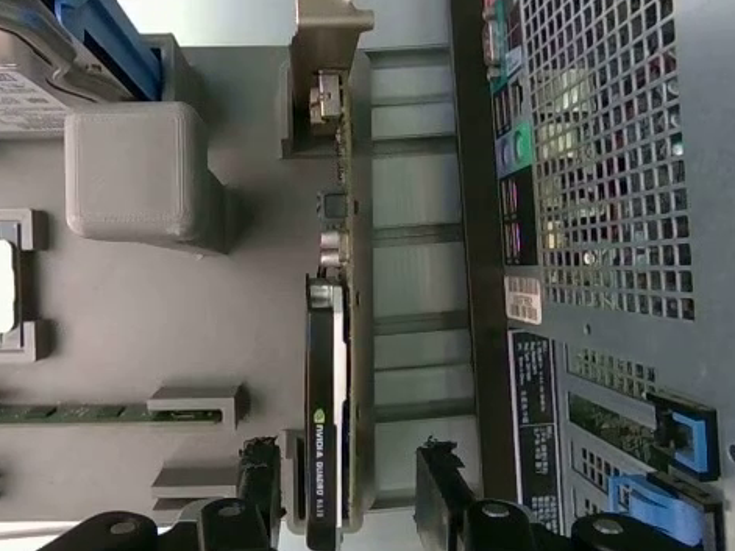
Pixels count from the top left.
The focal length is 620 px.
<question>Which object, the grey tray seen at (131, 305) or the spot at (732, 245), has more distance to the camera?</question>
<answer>the grey tray seen at (131, 305)</answer>
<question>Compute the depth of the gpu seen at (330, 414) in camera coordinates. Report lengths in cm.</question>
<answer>19.7cm</answer>
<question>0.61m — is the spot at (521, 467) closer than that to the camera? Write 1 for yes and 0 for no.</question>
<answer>1</answer>
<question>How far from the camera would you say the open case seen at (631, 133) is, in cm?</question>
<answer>16.1cm</answer>
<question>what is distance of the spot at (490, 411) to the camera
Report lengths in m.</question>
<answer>0.268m</answer>
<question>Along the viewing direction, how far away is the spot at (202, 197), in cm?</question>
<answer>13.5cm</answer>
